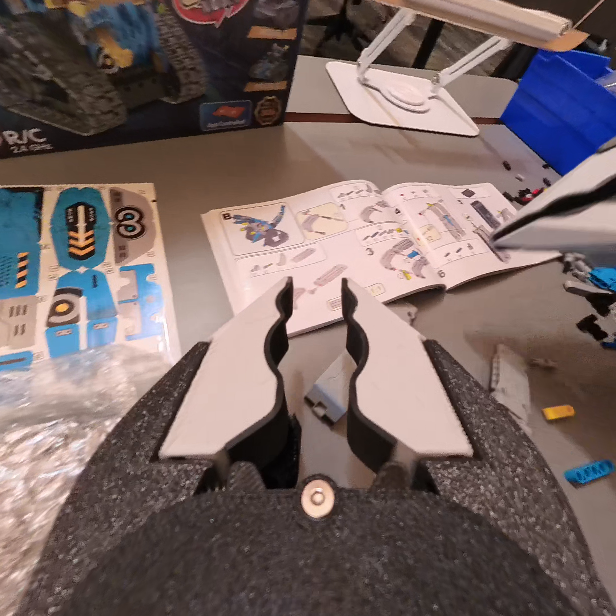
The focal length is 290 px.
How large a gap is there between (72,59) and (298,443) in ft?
0.952

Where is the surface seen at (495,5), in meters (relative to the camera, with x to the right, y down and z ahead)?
(0.190, -0.304, 0.288)

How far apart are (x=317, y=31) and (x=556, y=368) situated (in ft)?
9.804

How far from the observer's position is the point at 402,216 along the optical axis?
29.1cm

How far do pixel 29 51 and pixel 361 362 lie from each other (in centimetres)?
27.8

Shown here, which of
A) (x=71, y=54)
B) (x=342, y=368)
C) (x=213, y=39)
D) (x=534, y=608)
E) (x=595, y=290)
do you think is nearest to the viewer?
(x=534, y=608)

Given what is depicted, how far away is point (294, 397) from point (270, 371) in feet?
0.357

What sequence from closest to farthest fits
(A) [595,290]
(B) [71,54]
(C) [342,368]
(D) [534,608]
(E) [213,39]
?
(D) [534,608], (C) [342,368], (B) [71,54], (E) [213,39], (A) [595,290]

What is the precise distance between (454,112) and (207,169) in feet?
1.395

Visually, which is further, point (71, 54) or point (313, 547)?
point (71, 54)

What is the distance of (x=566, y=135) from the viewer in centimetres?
42.1

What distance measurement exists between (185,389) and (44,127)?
0.271m

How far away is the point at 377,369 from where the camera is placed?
8.3 cm

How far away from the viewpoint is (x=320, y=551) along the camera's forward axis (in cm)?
4.5

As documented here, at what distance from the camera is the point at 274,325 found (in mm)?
101

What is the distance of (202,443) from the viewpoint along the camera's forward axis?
2.57 inches

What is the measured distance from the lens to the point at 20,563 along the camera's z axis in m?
0.094

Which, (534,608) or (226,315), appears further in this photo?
(226,315)

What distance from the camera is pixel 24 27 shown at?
7.22 inches

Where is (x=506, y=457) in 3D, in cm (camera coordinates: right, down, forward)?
(4.2, 3.2, 6.0)

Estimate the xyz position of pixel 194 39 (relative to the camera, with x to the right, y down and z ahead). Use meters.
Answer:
(-0.086, -0.205, 0.230)

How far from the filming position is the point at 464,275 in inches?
10.15

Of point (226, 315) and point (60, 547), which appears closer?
point (60, 547)
